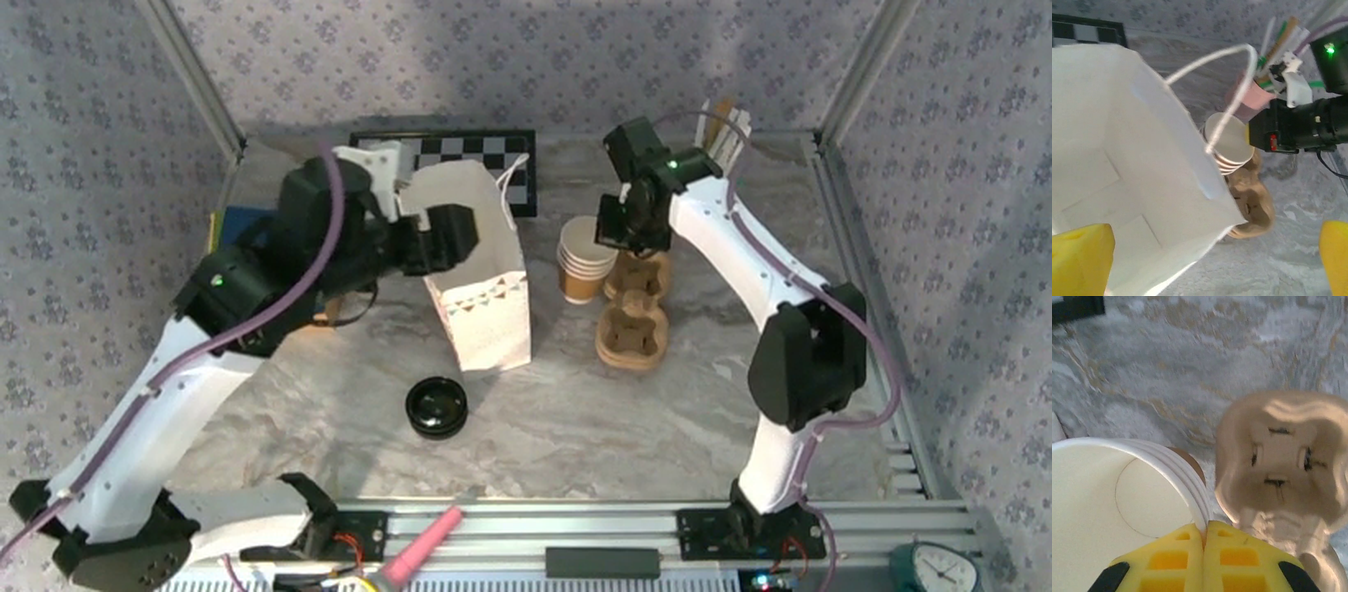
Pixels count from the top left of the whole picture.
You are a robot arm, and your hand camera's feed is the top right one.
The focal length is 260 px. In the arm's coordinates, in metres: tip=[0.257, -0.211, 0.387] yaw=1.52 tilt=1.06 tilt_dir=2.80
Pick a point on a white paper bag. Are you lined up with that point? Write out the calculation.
White paper bag: pixel (1097, 152)
Going straight down, the gripper lands at: (1100, 278)
Error right in the image ≈ -0.048 m
Error up in the image ≈ 0.197 m
Image right, in the arm's axes = (cos(yaw), sin(yaw)) = (cos(1.52), sin(1.52)) = (0.051, 0.999)
Image up, in the arm's axes = (-sin(yaw), cos(yaw)) = (-0.999, 0.051)
Move = error right × image right + error up × image up = -0.048 × (0.051, 0.999) + 0.197 × (-0.999, 0.051) = (-0.199, -0.038) m
New position = tip + move = (0.257, -0.211) + (-0.199, -0.038) = (0.058, -0.249) m
Distance to move = √((-0.199)² + (-0.038)²) = 0.203 m
Lined up (within 0.02 m)? 0.203 ≥ 0.02, so no
